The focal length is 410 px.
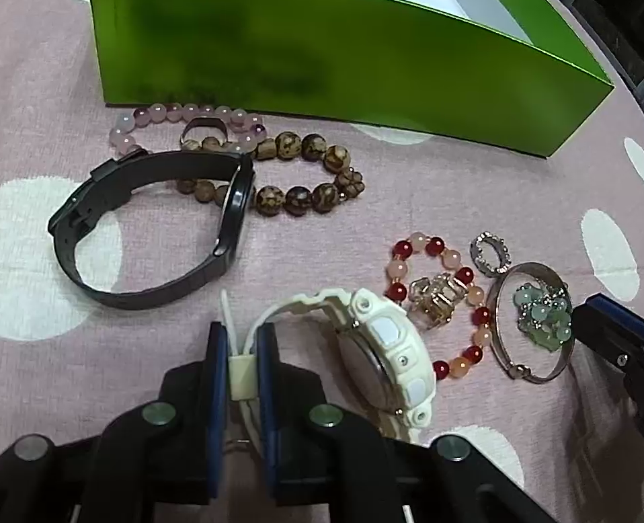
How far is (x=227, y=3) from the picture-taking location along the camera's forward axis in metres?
0.126

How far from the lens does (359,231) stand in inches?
6.86

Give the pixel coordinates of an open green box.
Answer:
[341, 59]

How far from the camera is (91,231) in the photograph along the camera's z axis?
13.7cm

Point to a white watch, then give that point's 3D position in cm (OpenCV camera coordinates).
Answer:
(381, 361), at (1.7, 2.8, 11.3)

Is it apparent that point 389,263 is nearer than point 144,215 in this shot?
No

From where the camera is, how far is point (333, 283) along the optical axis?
0.526ft

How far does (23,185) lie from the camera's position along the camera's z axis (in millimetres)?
133

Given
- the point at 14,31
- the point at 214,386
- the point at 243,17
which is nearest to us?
the point at 214,386

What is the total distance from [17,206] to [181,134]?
7.7 cm

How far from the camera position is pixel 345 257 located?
16.7cm

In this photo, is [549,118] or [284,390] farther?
[549,118]

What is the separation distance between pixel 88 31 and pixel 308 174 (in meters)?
0.151

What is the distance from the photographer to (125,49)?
0.135 meters

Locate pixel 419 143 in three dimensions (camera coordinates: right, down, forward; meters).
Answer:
(0.053, -0.061, 0.210)

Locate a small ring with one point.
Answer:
(203,133)

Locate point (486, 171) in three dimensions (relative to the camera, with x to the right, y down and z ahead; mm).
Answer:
(96, -49, 220)

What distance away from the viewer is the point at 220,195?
15.7 centimetres

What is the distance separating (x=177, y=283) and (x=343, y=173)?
8.8 centimetres

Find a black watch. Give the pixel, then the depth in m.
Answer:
(159, 234), 0.146 m

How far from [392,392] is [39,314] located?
0.389 feet
